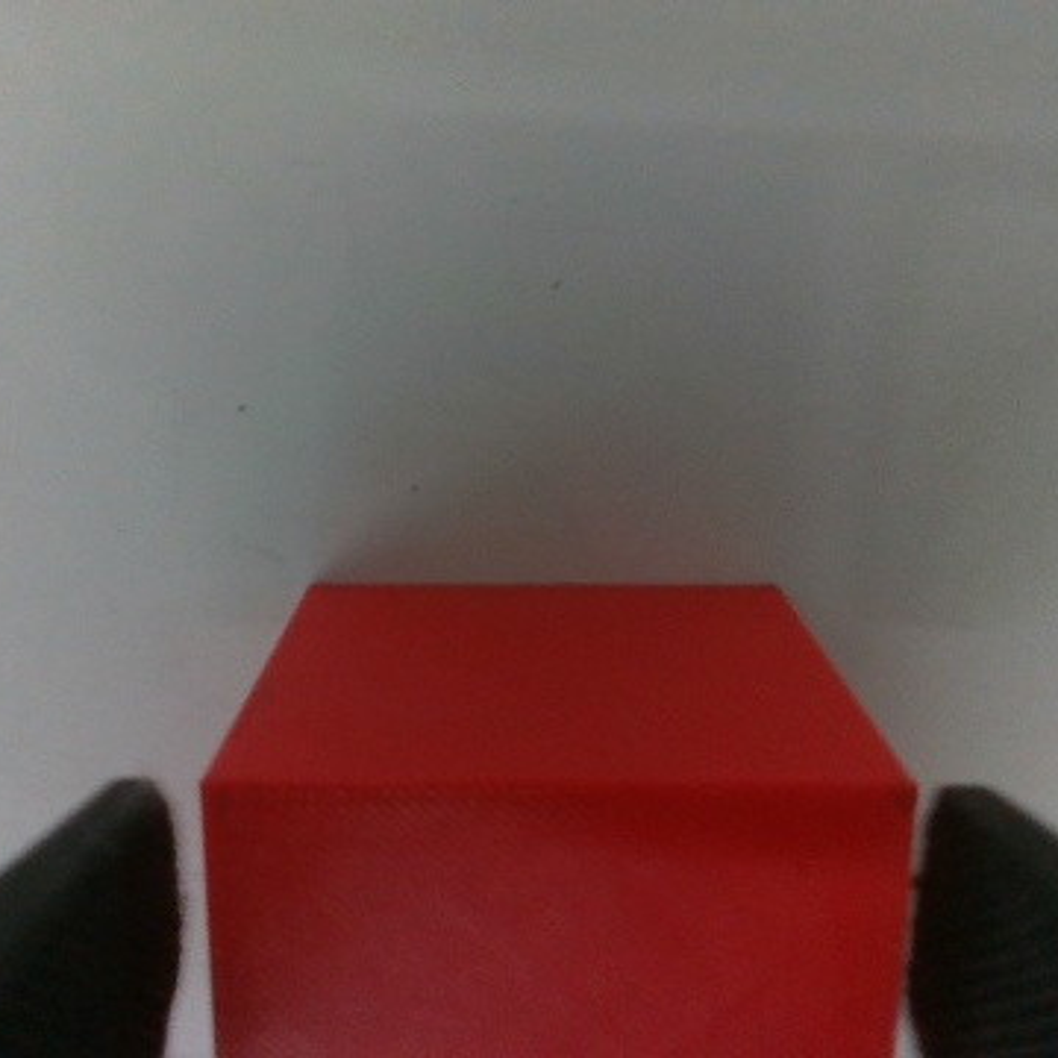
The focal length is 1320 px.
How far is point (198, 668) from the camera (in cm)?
14.0
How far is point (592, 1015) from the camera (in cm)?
9.6
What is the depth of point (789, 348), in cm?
13.3
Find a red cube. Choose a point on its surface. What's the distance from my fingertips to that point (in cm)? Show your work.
Where the fingertips would meet: at (532, 894), depth ≈ 11.9 cm
Red cube: at (559, 792), depth ≈ 9.3 cm
Ahead = object depth - fingertip depth = 9.3 - 11.9 = -2.6 cm
Right of the fingertips ≈ 0.0 cm
Down from the fingertips ≈ -1.4 cm
Distance = sqrt(ahead^2 + right^2 + down^2) = sqrt((-2.6)^2 + 0.0^2 + (-1.4)^2) = 3.0 cm
